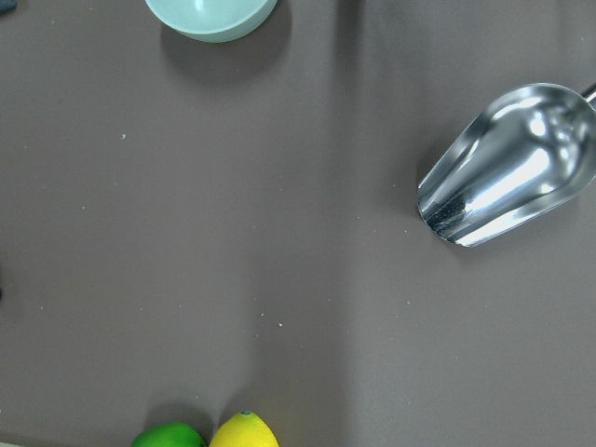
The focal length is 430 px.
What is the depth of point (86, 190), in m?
0.444
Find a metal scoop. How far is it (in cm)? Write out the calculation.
Pixel: (507, 168)
Opposite edges: (486, 107), (540, 215)
Span in pixels = sqrt((540 - 486)**2 + (215 - 107)**2) = 121 px
Actual span ~ 9.7 cm
Depth = focal length * actual span / span in pixels = 430 * 9.7 / 121 = 34.5 cm
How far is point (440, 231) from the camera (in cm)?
37.3
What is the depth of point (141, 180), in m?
0.434
